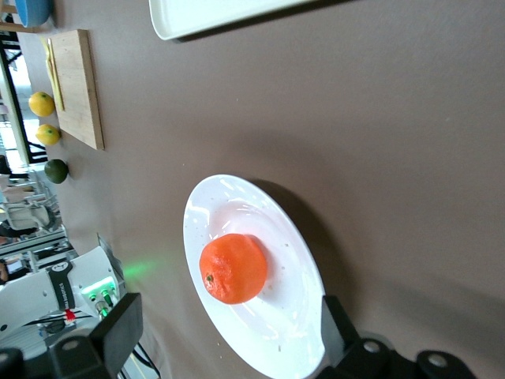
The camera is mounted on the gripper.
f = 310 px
(1) Tell me: which way should the gripper move sideways to line up with the plate seen at [272, 329], left or right?
Solution: Right.
(2) Is advancing the gripper 2.5 inches enough to take its fingertips past the orange seen at [232, 260]? (Y/N)
Solution: N.
(3) In the photo, which way is toward the plate seen at [272, 329] for the gripper, vertically speaking?
Solution: Down.
(4) Where the plate seen at [272, 329] currently is, that's where the orange seen at [232, 260] should go; what's the move in the camera's left/right, up/down and forward/back directions?
Solution: Right: 1.7 inches, then down: 3.4 inches, then forward: 1.6 inches.
